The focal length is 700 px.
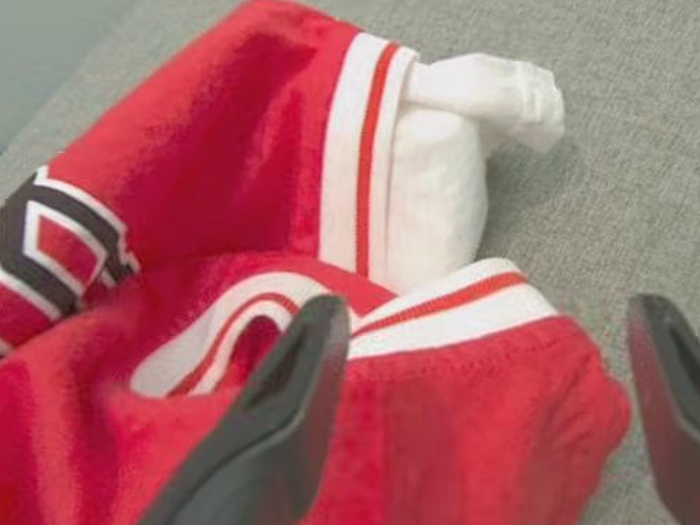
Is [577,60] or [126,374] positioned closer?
[126,374]

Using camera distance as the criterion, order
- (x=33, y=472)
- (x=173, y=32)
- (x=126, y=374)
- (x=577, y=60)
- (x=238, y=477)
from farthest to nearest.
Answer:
(x=173, y=32), (x=577, y=60), (x=126, y=374), (x=33, y=472), (x=238, y=477)

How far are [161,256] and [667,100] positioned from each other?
0.16 m

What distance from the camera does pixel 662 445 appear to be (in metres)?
0.08

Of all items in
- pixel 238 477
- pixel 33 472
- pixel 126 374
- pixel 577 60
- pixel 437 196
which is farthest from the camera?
pixel 577 60

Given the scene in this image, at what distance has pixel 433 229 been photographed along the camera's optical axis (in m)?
0.19

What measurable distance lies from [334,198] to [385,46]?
4.2 centimetres

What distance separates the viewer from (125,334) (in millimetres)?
162

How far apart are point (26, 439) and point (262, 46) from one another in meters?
0.10

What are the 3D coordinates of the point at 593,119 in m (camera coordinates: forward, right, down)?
(0.225, 0.081, -0.048)

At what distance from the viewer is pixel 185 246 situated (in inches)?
7.12

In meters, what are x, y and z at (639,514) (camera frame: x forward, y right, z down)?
(0.161, 0.071, 0.062)

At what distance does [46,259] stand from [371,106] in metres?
0.08

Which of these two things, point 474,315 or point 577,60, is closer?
point 474,315

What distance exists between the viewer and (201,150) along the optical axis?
0.17 metres

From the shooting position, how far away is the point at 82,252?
0.15 metres

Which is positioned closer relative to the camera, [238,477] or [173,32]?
[238,477]

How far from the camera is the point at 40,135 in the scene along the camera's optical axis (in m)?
0.37

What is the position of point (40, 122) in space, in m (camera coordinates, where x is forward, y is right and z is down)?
(0.384, -0.155, -0.071)

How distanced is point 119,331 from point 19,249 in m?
0.03

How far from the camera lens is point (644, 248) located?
196 millimetres

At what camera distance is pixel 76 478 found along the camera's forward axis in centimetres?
13.3

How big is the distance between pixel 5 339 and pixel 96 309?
0.066ft
